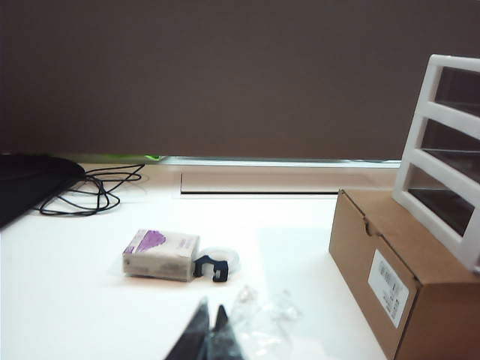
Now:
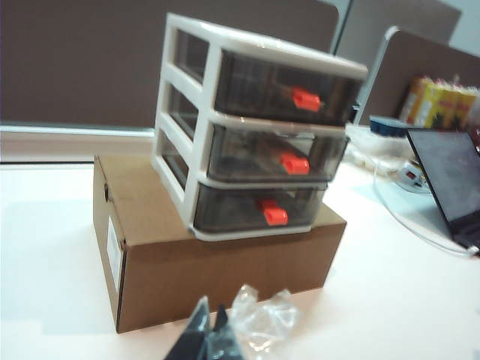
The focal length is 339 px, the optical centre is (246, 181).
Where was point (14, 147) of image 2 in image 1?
[242, 178]
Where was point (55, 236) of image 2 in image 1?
[302, 261]
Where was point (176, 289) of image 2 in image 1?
[454, 332]
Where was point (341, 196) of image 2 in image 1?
out of view
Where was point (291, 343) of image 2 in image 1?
out of view
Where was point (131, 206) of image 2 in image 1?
[401, 242]
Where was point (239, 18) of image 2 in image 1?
[450, 42]
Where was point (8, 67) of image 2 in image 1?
[242, 113]
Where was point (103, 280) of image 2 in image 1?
[358, 309]
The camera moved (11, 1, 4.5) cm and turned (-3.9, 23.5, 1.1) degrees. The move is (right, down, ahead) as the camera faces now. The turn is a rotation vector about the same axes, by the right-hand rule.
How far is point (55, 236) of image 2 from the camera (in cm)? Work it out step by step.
Same point in image 1: (302, 261)
Lens distortion: small
Without the rotation = (302, 261) rotated by (3.9, -23.5, -1.1) degrees = (162, 238)
Parallax in x = 162 − 55 = 107 px
Pixels from centre = 162 − 246 = -84 px
Depth = (focal length × move right − pixels from centre × move ahead) ÷ parallax = (339 × 11 − (-84) × 4.5) ÷ 107 = (3729 − (-378)) ÷ 107 = 4107 ÷ 107 = 38.4 cm
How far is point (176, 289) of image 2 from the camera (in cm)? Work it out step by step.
Same point in image 1: (454, 332)
Lens distortion: small
Without the rotation = (454, 332) rotated by (3.9, -23.5, -1.1) degrees = (293, 284)
Parallax in x = 293 − 176 = 117 px
Pixels from centre = 293 − 246 = 47 px
Depth = (focal length × move right − pixels from centre × move ahead) ÷ parallax = (339 × 11 − 47 × 4.5) ÷ 117 = (3729 − 211.5) ÷ 117 = 3517.5 ÷ 117 = 30.1 cm
